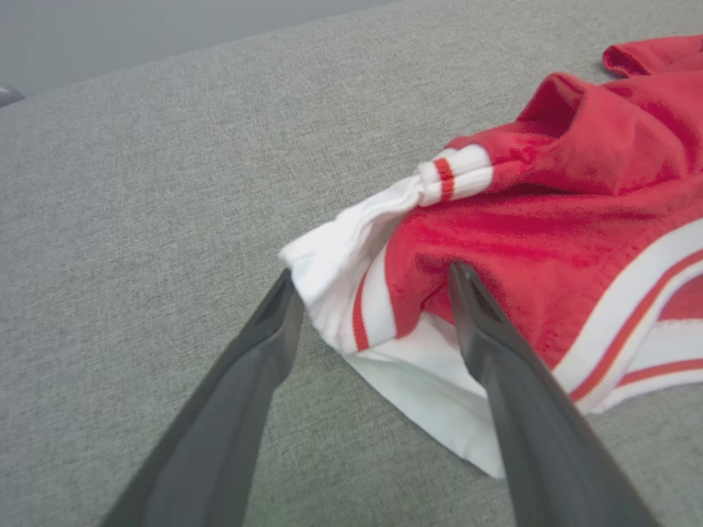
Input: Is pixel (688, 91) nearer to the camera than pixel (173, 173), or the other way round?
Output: pixel (688, 91)
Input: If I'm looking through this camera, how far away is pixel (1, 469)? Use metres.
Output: 0.119
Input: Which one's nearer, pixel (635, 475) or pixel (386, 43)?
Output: pixel (635, 475)
